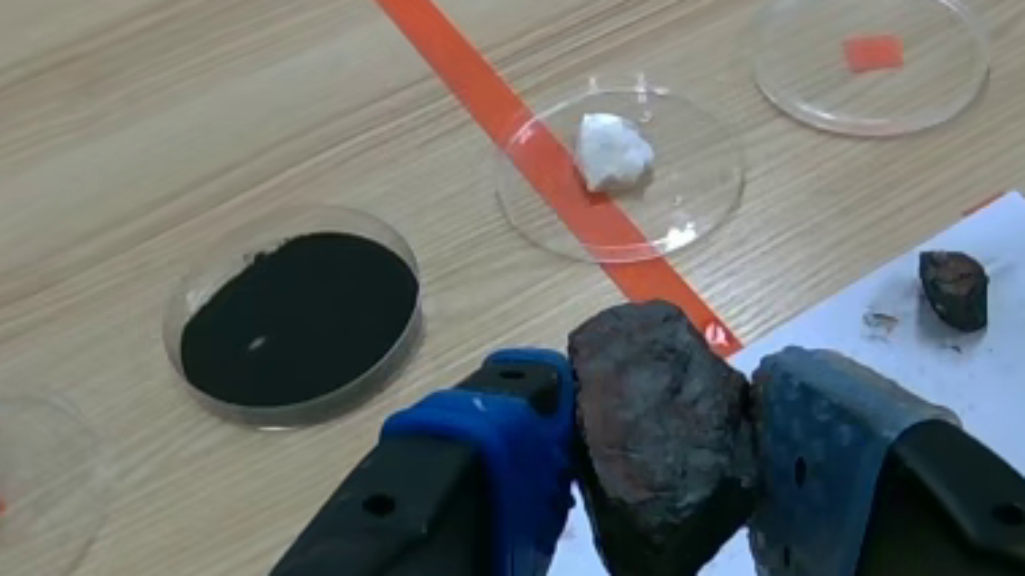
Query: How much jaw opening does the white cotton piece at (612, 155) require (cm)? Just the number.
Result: 2.7
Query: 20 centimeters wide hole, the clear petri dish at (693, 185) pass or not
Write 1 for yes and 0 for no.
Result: 1
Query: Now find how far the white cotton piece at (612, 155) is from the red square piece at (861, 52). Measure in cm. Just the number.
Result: 11.6
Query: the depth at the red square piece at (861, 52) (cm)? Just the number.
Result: 41.3
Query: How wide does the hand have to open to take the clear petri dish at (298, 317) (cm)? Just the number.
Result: 8.6
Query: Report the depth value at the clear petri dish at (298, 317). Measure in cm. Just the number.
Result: 35.7
